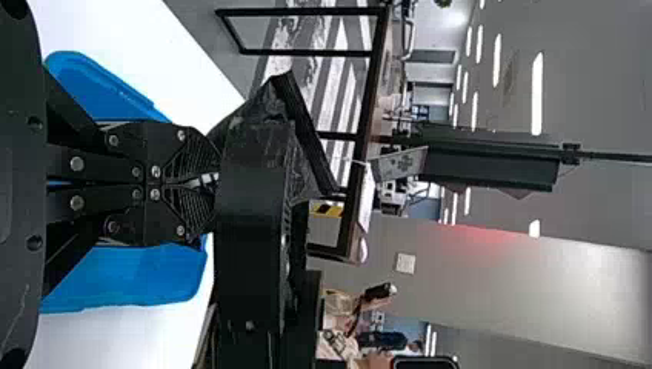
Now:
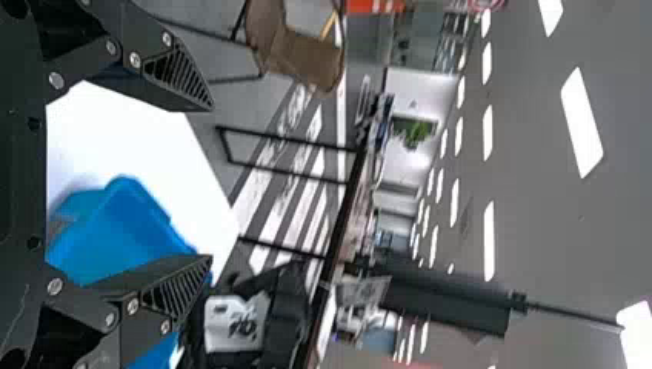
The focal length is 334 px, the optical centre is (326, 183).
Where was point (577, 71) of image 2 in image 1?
out of view
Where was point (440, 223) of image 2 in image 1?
[481, 87]
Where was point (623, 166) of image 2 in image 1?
out of view
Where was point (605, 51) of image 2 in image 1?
out of view
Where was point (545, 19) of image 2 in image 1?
out of view
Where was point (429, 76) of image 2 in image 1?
out of view
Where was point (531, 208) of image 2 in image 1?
[590, 49]
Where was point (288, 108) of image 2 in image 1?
out of view
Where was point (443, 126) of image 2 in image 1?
out of view
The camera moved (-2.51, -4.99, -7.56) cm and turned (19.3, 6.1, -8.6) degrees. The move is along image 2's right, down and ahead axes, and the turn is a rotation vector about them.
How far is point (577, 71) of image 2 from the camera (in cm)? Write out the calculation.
Same point in image 1: out of view, so can't triangulate
Depth ~ 347.7 cm
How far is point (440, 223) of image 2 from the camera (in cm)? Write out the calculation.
Same point in image 1: (481, 87)
Lens distortion: small
Without the rotation = (481, 87) rotated by (-19.3, -6.1, 8.6) degrees = (440, 223)
Parallax in x = 440 - 440 = 0 px, too small to triangulate
Depth ~ 802.3 cm
